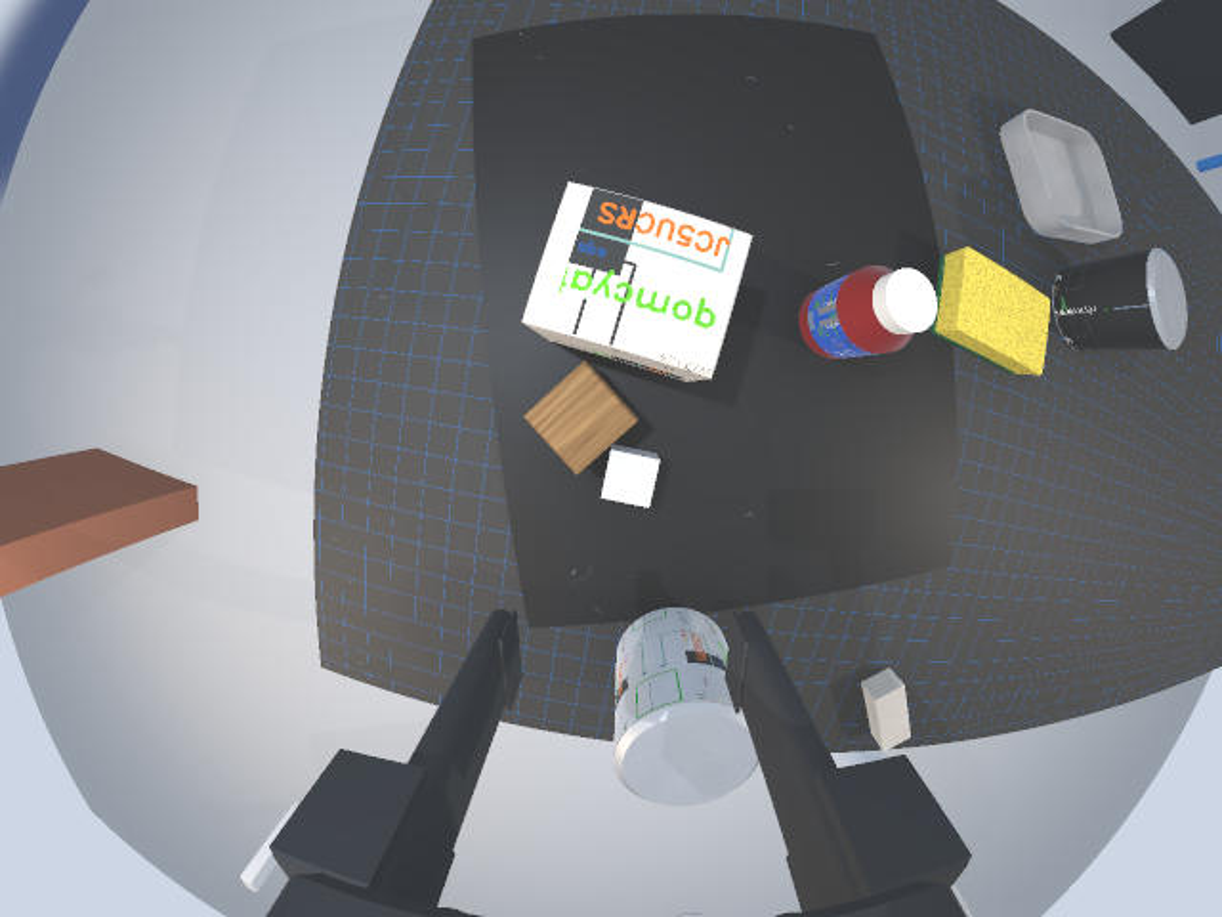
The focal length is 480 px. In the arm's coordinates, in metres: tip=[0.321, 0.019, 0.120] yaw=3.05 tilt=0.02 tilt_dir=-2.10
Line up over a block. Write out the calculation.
Block: at (631, 476)
Where the gripper would land: (623, 509)
Offset right in the picture ≈ 0.004 m
Offset up in the picture ≈ 0.025 m
Picture right, in the arm's axes = (cos(yaw), sin(yaw)) = (cos(3.05), sin(3.05)) = (-0.996, 0.091)
Picture up, in the arm's axes = (-sin(yaw), cos(yaw)) = (-0.091, -0.996)
Move = offset right × picture right + offset up × picture up = 0.004 × (-0.996, 0.091) + 0.025 × (-0.091, -0.996) = (-0.006, -0.025) m
Goal = tip + move = (0.321, 0.019) + (-0.006, -0.025) = (0.315, -0.006) m
Length of the move = √((-0.006)² + (-0.025)²) = 0.026 m
Already lined up (within 0.02 m)? 0.026 ≥ 0.02, so no
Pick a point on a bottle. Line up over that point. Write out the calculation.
Bottle: at (867, 312)
Where the gripper would land: (623, 509)
Offset right in the picture ≈ 0.115 m
Offset up in the picture ≈ 0.113 m
Picture right, in the arm's axes = (cos(yaw), sin(yaw)) = (cos(3.05), sin(3.05)) = (-0.996, 0.091)
Picture up, in the arm's axes = (-sin(yaw), cos(yaw)) = (-0.091, -0.996)
Move = offset right × picture right + offset up × picture up = 0.115 × (-0.996, 0.091) + 0.113 × (-0.091, -0.996) = (-0.125, -0.102) m
Goal = tip + move = (0.321, 0.019) + (-0.125, -0.102) = (0.196, -0.083) m
Length of the move = √((-0.125)² + (-0.102)²) = 0.161 m
Already lined up (within 0.02 m)? 0.161 ≥ 0.02, so no
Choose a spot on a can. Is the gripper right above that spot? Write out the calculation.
Can: at (678, 711)
Where the gripper would land: (623, 509)
Offset right in the picture ≈ 0.025 m
Offset up in the picture ≈ -0.068 m
Picture right, in the arm's axes = (cos(yaw), sin(yaw)) = (cos(3.05), sin(3.05)) = (-0.996, 0.091)
Picture up, in the arm's axes = (-sin(yaw), cos(yaw)) = (-0.091, -0.996)
Move = offset right × picture right + offset up × picture up = 0.025 × (-0.996, 0.091) + (-0.068) × (-0.091, -0.996) = (-0.019, 0.070) m
Goal = tip + move = (0.321, 0.019) + (-0.019, 0.070) = (0.302, 0.089) m
Length of the move = √((-0.019)² + 0.070²) = 0.073 m
Lined up (within 0.02 m)? 0.073 ≥ 0.02, so no
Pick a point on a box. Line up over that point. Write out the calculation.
Box: at (638, 283)
Where the gripper would land: (623, 509)
Offset right in the picture ≈ 0.005 m
Offset up in the picture ≈ 0.117 m
Picture right, in the arm's axes = (cos(yaw), sin(yaw)) = (cos(3.05), sin(3.05)) = (-0.996, 0.091)
Picture up, in the arm's axes = (-sin(yaw), cos(yaw)) = (-0.091, -0.996)
Move = offset right × picture right + offset up × picture up = 0.005 × (-0.996, 0.091) + 0.117 × (-0.091, -0.996) = (-0.016, -0.116) m
Goal = tip + move = (0.321, 0.019) + (-0.016, -0.116) = (0.305, -0.097) m
Length of the move = √((-0.016)² + (-0.116)²) = 0.117 m
Already lined up (within 0.02 m)? 0.117 ≥ 0.02, so no
